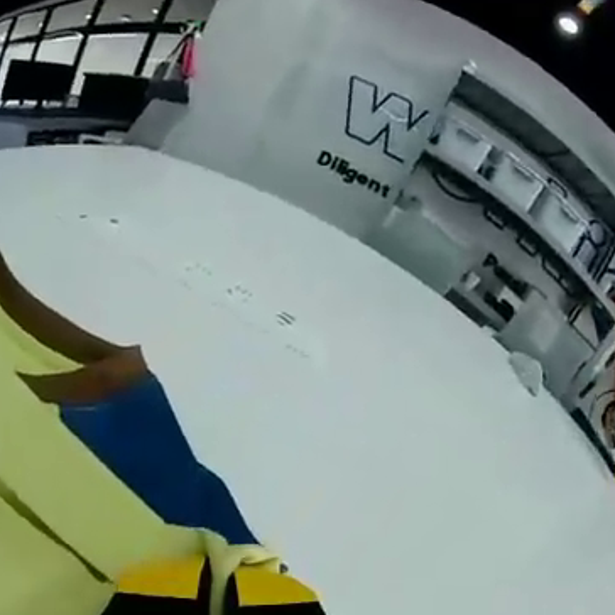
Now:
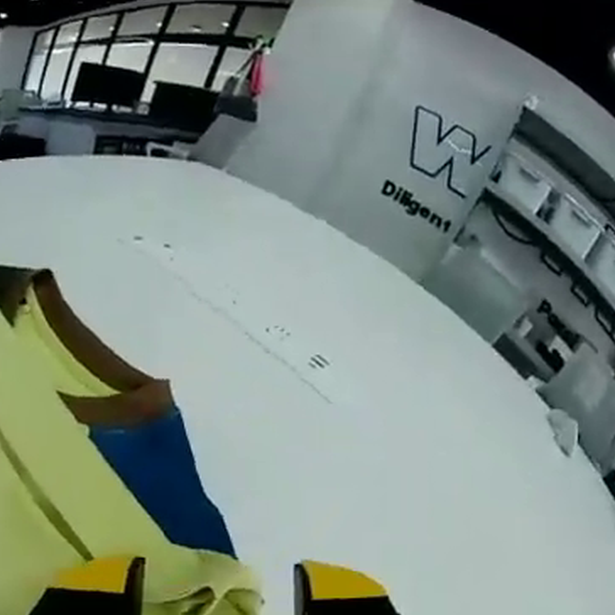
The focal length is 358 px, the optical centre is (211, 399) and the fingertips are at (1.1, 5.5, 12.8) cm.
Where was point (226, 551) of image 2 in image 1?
[230, 524]
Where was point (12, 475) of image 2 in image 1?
out of view
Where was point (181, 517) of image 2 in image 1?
[174, 493]
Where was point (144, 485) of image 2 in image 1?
[128, 463]
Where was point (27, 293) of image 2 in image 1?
out of view
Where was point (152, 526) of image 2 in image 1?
[144, 508]
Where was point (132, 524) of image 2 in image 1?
[127, 508]
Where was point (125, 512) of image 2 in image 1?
[116, 495]
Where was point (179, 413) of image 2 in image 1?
[156, 379]
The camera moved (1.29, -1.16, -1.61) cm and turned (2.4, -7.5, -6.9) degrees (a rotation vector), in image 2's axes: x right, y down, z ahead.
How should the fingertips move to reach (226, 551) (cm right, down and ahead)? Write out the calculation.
Match in image 1: (230, 524)
Lens distortion: small
Without the rotation = (230, 524) rotated by (-2.4, 7.5, 6.9) degrees = (262, 547)
Disparity in x = 262 - 226 = 36 px
Pixels from centre = 262 - 211 = 51 px
Depth = (focal length * move right - pixels from centre * move ahead) / disparity = (358 * 1.29 - 51 * (-1.61)) / 36 = (461.82 - (-82.11)) / 36 = 543.93 / 36 = 15.1 cm
Right of the camera ≈ 0.7 cm
Down from the camera ≈ 6.8 cm
Offset = (right, down, depth) - fingertips = (0.7, 6.8, 15.1) - (1.1, 5.5, 12.8) = (-0.4, 1.3, 2.3) cm
Between the fingers? no
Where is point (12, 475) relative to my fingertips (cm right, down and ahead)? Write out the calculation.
Match in image 1: out of view, so can't triangulate
Depth by eye ≈ 13.5 cm
Right of the camera ≈ -8.6 cm
Down from the camera ≈ 3.3 cm
Offset = (right, down, depth) - fingertips = (-8.6, 3.3, 13.5) - (1.1, 5.5, 12.8) = (-9.7, -2.2, 0.7) cm
Between the fingers? no
